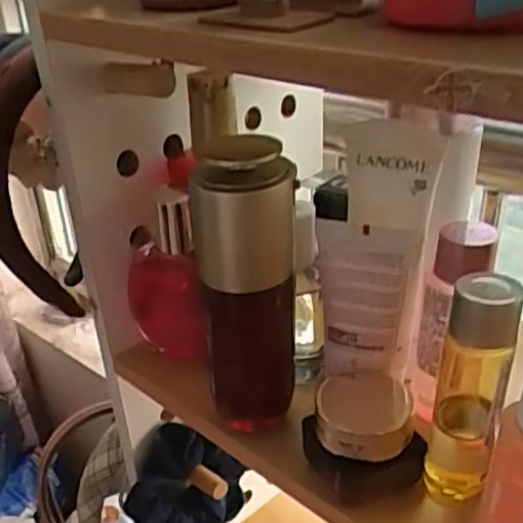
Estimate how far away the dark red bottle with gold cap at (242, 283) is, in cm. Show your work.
Opposite edges: (242, 133), (242, 431)
Actual size ≈ 14.4 cm
Size in pixels = 431 - 133 = 298 px
Focal length ≈ 680 px
Distance = focal length × actual size / size in pixels = 680 × 14.4 / 298 = 32.9 cm
